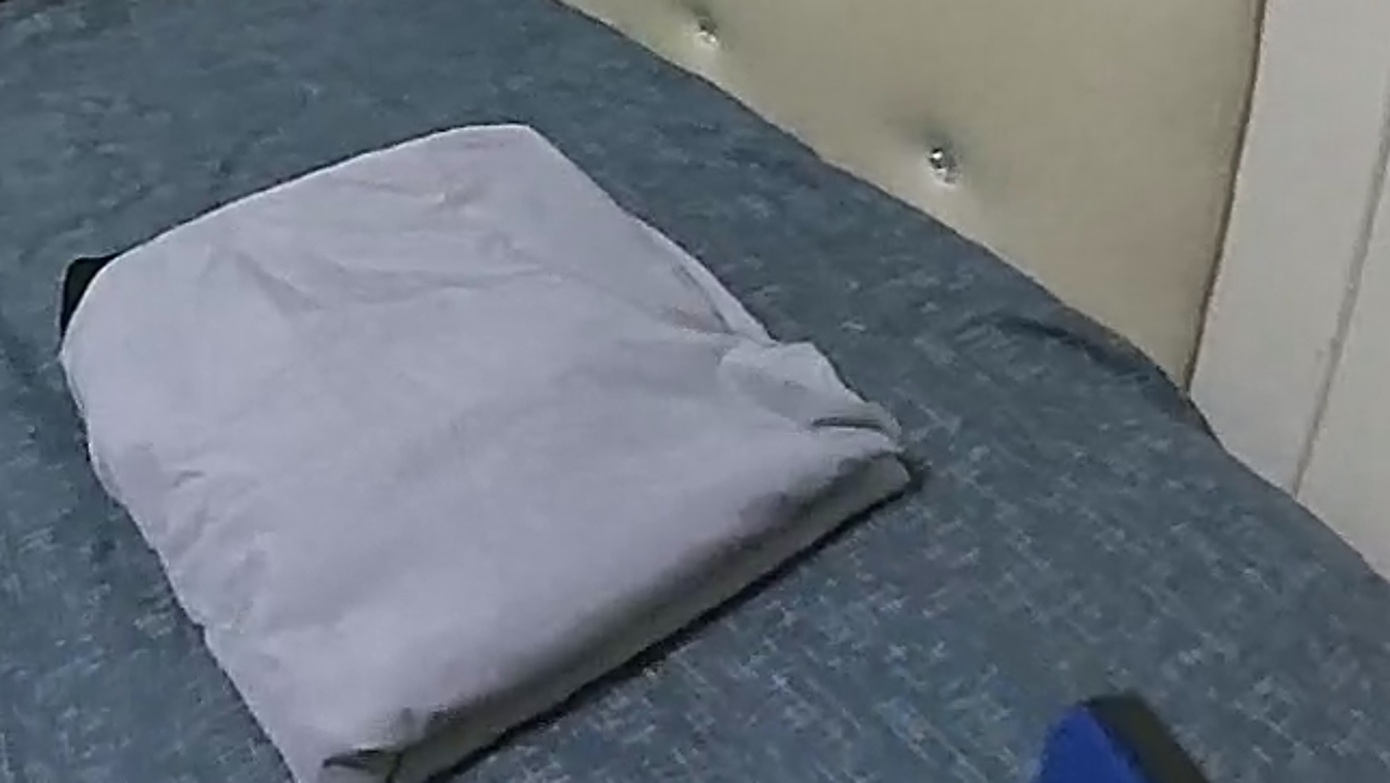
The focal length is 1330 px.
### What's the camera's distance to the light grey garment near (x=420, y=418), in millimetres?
Around 502 mm.

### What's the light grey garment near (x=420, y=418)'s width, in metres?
0.253 m, roughly.

